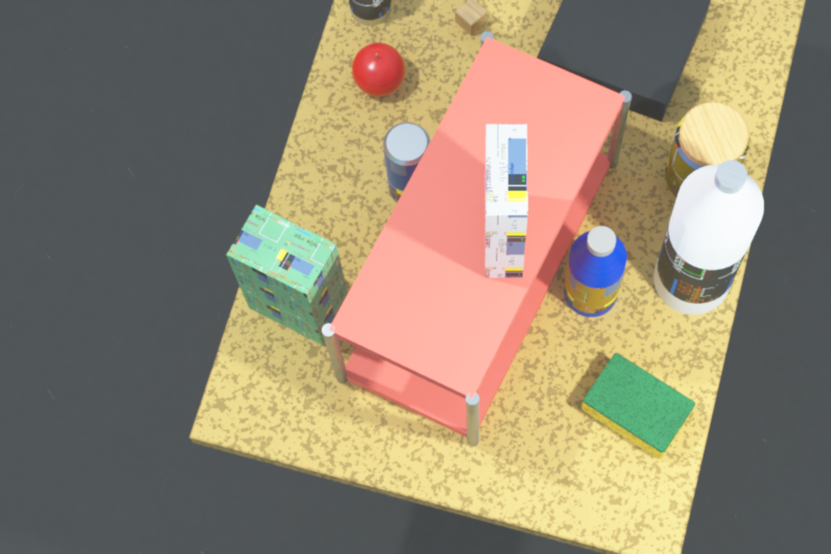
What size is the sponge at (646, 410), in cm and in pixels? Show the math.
Physical size ≈ 10.6 cm
Edge pixels: (597, 379), (678, 431)
Size in pixels = √((678 − 597)² + (431 − 379)²) = 96 px
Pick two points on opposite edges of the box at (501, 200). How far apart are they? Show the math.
Physical size ≈ 3.9 cm
Edge pixels: (485, 200), (526, 200)
Size in pixels = 526 − 485 = 41 px
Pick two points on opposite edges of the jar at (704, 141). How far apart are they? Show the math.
Physical size ≈ 10.2 cm
Edge pixels: (667, 160), (746, 121)
Size in pixels = √((746 − 667)² + (160 − 121)²) = 88 px
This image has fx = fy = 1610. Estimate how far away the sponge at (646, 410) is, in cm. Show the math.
Distance = focal length × physical size ÷ size in pixels = 1610 × 10.6 ÷ 96 = 177.8 cm
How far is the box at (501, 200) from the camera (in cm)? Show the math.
Distance = focal length × physical size ÷ size in pixels = 1610 × 3.9 ÷ 41 = 153.1 cm
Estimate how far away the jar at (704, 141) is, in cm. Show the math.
Distance = focal length × physical size ÷ size in pixels = 1610 × 10.2 ÷ 88 = 186.6 cm
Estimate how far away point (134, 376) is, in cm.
257.1
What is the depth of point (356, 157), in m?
1.94
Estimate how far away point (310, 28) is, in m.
2.77
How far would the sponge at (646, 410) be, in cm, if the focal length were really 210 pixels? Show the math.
Distance = focal length × physical size ÷ size in pixels = 210 × 10.6 ÷ 96 = 23.2 cm
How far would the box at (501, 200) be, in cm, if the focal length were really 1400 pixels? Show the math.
Distance = focal length × physical size ÷ size in pixels = 1400 × 3.9 ÷ 41 = 133.2 cm
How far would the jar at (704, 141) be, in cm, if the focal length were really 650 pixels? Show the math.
Distance = focal length × physical size ÷ size in pixels = 650 × 10.2 ÷ 88 = 75.3 cm
